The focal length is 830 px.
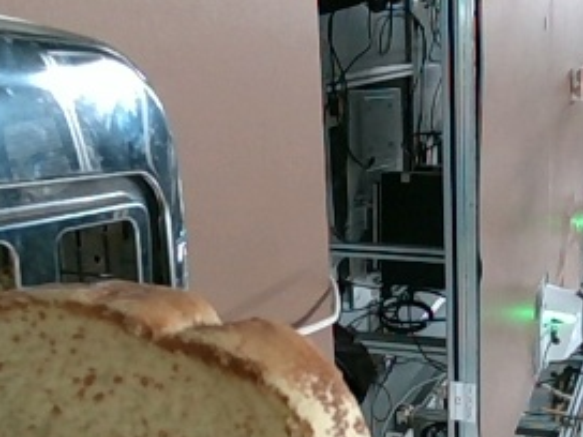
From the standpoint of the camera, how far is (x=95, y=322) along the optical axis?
0.171 metres

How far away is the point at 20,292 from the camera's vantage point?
0.181 metres

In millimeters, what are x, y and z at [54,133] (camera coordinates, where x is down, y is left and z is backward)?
(-22, 63, -235)

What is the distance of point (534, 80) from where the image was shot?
179.8 cm

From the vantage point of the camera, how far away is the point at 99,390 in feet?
0.564

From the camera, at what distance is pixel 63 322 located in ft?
0.570

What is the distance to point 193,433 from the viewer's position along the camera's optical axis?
16.3cm

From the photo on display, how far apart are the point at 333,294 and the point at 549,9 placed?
135.7 centimetres

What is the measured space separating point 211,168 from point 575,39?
6.352ft

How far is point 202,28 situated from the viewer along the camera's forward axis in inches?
24.71

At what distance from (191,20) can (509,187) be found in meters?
1.136

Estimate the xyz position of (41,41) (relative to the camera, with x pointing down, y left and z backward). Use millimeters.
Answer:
(-47, 66, -237)

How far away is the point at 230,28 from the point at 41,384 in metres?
0.516

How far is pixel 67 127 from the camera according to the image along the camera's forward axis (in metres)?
0.240

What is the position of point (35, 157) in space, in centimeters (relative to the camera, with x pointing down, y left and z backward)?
(-1.5, 6.6, -22.9)

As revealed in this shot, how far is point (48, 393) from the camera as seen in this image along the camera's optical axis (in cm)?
17.7

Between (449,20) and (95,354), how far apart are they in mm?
1273

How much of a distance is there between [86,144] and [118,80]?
2.6 cm
